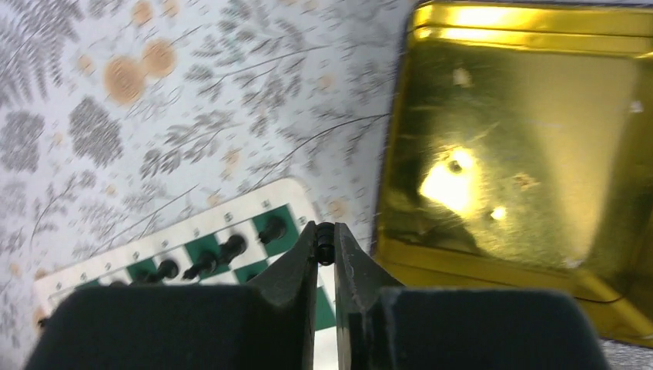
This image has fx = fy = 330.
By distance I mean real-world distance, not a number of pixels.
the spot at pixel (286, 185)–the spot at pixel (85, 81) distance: 20.8cm
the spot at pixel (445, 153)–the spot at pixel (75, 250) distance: 36.4cm
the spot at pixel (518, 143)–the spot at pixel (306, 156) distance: 14.9cm
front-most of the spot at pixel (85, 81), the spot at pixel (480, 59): the spot at pixel (480, 59)
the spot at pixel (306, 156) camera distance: 25.9cm
